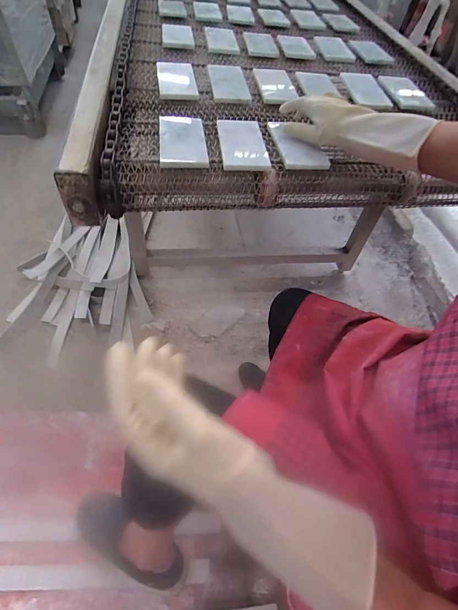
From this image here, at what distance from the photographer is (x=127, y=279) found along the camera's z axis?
1158mm

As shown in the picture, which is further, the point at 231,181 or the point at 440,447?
the point at 231,181

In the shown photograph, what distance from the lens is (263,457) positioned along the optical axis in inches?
11.04

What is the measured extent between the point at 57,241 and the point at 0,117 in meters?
0.92

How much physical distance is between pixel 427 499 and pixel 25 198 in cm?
171.4

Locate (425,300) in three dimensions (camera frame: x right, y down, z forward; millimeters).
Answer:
(778, -19, 1292)

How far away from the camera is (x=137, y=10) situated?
903 mm

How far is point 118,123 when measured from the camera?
1.865 feet

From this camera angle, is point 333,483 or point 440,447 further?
point 333,483

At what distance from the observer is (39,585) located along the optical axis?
1.986 ft

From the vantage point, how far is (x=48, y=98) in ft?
6.12

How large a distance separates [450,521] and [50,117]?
229.1 centimetres

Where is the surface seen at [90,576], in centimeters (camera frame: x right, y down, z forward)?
(-26.5, 52.1, 62.3)

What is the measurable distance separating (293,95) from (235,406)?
2.090ft

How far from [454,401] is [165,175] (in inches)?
18.79

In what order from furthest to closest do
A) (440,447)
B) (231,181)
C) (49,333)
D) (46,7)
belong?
(46,7), (49,333), (231,181), (440,447)

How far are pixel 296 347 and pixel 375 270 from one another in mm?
1035

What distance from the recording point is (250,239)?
57.37 inches

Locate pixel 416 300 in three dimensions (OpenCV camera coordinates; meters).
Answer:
(0.754, -0.019, 1.312)

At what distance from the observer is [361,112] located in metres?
0.51

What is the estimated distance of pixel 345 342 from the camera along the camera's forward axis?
1.561 feet

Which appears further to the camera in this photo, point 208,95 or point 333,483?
point 208,95

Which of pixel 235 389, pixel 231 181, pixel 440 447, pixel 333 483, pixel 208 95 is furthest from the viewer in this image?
pixel 235 389
